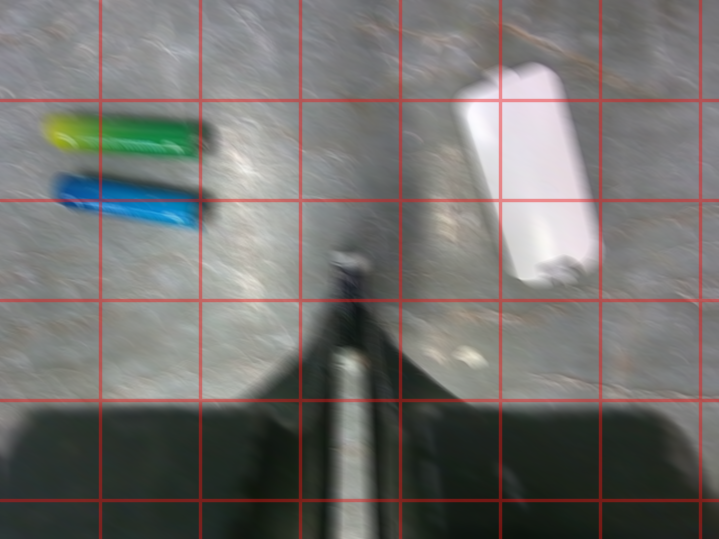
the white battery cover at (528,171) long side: 6.4 cm
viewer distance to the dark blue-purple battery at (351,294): 13.8 cm
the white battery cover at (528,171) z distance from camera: 12.8 cm
